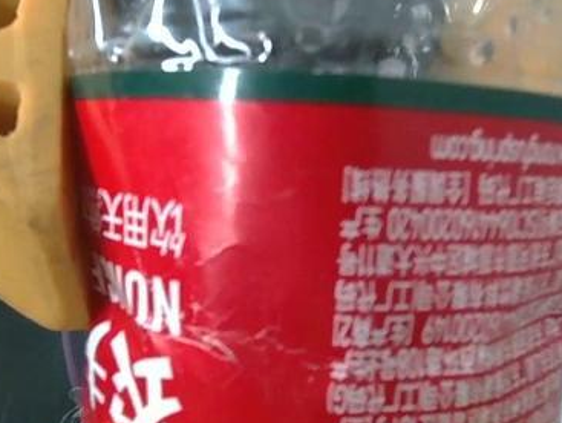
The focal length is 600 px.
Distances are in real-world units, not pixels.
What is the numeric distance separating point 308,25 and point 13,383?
0.664 meters

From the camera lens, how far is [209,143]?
0.048 meters

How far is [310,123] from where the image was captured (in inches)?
1.81

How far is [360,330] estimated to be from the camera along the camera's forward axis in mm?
48

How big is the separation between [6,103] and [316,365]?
3.7cm

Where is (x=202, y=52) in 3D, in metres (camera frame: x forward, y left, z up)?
(0.048, 0.006, 0.012)

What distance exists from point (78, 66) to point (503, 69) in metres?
0.036

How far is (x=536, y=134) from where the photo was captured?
0.048 metres

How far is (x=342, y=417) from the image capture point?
0.156ft

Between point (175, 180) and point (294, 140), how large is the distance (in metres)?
0.010

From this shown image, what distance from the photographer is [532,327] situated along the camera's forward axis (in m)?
0.053

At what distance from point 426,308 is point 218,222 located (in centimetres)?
1.8

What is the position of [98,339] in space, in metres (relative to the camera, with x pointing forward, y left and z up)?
(0.058, 0.018, -0.012)

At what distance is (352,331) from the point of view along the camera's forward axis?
0.048m

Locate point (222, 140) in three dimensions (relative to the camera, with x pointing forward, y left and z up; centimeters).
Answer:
(4.7, 0.4, 0.5)

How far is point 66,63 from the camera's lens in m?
0.057

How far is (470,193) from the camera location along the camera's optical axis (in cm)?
4.7
